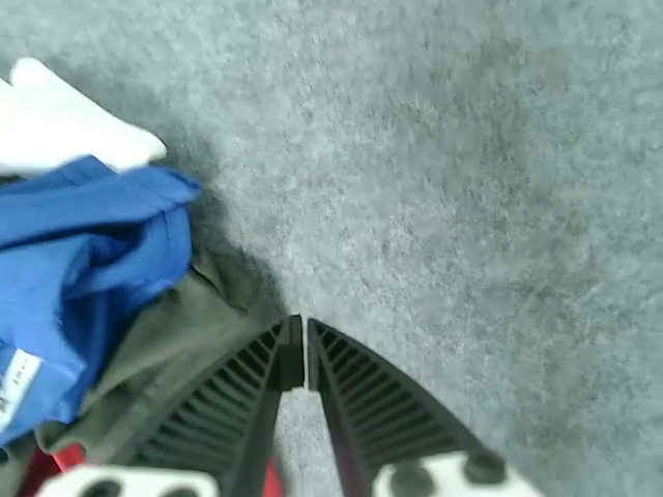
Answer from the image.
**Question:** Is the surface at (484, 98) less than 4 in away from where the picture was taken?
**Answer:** No

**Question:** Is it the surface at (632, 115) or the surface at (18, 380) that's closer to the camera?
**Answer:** Looks like the surface at (18, 380).

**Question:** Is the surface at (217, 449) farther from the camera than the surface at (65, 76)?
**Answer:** No

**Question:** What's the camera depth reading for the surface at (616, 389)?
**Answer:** Roughly 10.1 in.

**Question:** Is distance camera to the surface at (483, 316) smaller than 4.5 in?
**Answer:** No

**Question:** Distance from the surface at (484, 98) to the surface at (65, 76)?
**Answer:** 9.4 in

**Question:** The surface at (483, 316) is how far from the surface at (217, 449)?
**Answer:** About 8.1 in, straight-line.

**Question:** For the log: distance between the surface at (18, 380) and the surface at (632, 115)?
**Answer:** 12.7 in

